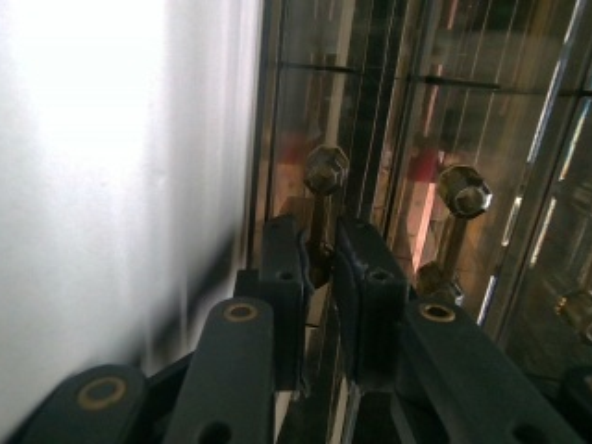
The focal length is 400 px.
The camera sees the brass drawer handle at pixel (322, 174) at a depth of 0.10 metres.
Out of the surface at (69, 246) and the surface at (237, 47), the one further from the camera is the surface at (237, 47).
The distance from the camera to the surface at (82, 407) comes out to 0.04 metres.
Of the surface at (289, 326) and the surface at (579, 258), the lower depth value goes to the surface at (289, 326).
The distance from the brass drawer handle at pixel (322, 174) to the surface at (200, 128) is 0.04 metres.
